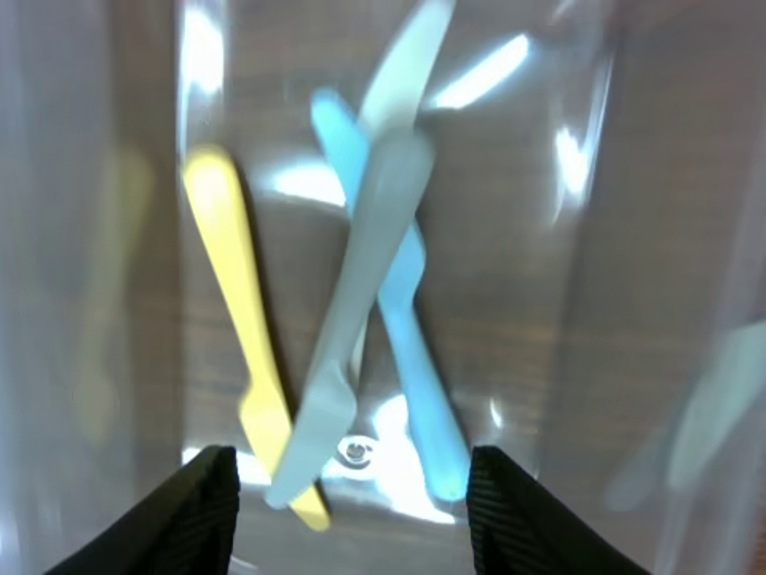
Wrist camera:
Scanning this photo from bottom to top, which of the pale blue knife @ <441, 448> or the yellow knife @ <211, 184> do you reach last?
(A) the pale blue knife
(B) the yellow knife
-> B
If the yellow knife @ <211, 184> and the pale blue knife @ <441, 448> traded places, would the yellow knife @ <211, 184> end up to the right or left of the pale blue knife @ <441, 448>?
(A) right
(B) left
-> A
Tallying items from right to left across the image, does the pale blue knife @ <441, 448> get tallied before the yellow knife @ <211, 184>?
(A) no
(B) yes
-> B
